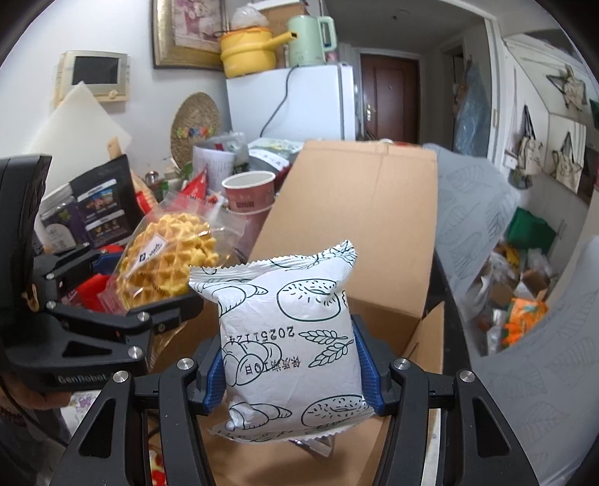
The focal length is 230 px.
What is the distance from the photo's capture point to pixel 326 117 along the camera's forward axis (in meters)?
0.787

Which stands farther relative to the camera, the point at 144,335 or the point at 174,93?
the point at 174,93

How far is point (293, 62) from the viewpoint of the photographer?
2.311 feet

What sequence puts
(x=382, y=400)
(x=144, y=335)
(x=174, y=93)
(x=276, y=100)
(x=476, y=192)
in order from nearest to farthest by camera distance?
(x=382, y=400) → (x=144, y=335) → (x=476, y=192) → (x=174, y=93) → (x=276, y=100)

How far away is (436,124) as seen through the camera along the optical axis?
93.05 inches

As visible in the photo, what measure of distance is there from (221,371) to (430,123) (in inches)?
137.36

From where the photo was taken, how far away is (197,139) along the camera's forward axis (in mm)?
563

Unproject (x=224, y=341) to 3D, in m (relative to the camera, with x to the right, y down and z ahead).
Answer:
(-0.028, 0.037, 0.079)

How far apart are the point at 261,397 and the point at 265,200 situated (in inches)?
12.44

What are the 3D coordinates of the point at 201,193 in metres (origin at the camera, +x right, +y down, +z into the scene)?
(-0.196, -0.102, 0.433)

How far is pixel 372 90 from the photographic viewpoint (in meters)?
2.839

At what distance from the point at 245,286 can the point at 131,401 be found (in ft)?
0.209

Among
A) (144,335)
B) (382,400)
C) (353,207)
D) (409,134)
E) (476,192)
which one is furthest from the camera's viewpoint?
(409,134)

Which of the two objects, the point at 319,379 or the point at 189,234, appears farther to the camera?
the point at 189,234

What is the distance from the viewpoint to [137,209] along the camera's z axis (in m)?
0.310

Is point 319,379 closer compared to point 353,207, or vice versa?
point 319,379

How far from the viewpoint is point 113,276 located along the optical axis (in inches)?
5.62

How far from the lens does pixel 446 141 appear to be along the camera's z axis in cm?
222.8

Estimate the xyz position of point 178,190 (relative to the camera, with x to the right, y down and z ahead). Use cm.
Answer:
(-34.5, -15.4, 59.4)

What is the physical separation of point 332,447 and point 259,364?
0.191 metres

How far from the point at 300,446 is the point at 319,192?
1.056 feet

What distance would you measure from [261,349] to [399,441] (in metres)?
0.055

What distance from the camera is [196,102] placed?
49.7cm
